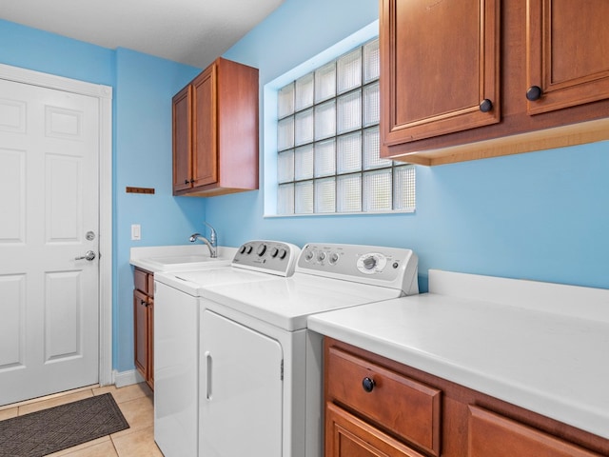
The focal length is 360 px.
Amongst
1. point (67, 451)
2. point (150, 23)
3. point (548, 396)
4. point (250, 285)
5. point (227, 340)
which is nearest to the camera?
point (548, 396)

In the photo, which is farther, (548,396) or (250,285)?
(250,285)

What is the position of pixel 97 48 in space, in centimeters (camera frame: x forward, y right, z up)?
(268, -155, 135)

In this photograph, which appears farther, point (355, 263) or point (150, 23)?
point (150, 23)

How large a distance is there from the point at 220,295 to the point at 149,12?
1.94 meters

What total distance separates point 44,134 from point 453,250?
108 inches

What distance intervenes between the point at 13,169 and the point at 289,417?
253cm

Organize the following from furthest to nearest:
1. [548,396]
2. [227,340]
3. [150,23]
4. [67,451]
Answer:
1. [150,23]
2. [67,451]
3. [227,340]
4. [548,396]

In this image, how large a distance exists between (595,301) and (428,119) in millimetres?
672

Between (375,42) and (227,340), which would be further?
(375,42)

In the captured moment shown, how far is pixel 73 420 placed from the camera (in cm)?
217

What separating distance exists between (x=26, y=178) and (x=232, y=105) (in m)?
1.51

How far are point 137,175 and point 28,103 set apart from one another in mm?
809

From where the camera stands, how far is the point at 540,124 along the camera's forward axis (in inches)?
33.7

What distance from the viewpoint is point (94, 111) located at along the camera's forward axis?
2.67 metres

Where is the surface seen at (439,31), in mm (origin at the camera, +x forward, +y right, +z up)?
(1032, 389, 568)

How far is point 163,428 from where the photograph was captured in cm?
183

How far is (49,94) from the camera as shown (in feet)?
8.20

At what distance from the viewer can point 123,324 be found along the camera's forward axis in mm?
2713

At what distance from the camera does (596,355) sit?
70 centimetres

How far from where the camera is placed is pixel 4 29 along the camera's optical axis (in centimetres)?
236

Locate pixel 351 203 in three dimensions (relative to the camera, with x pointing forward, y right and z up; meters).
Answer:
(1.87, 0.25, 0.13)

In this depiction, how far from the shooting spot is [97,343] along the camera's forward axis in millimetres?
2684
